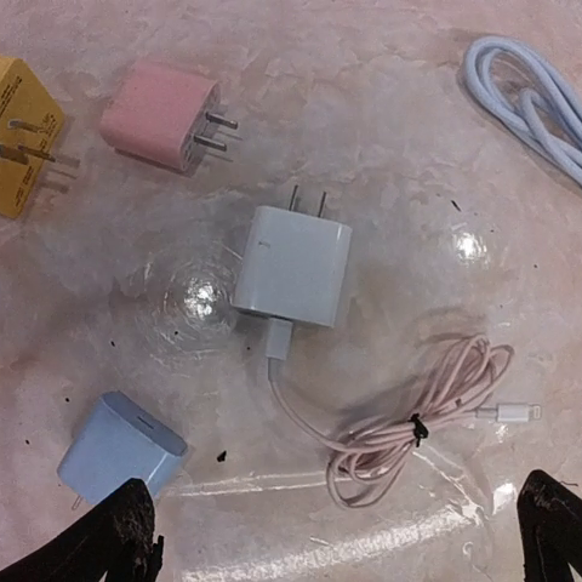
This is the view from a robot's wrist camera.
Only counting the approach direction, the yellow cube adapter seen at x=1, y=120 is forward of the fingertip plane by 0.09 m.
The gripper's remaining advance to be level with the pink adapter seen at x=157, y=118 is 0.12 m.
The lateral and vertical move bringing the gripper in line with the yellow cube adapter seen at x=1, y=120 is 0.14 m to the left and 0.09 m up.
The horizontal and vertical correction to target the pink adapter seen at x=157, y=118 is 0.07 m to the left and 0.08 m up.
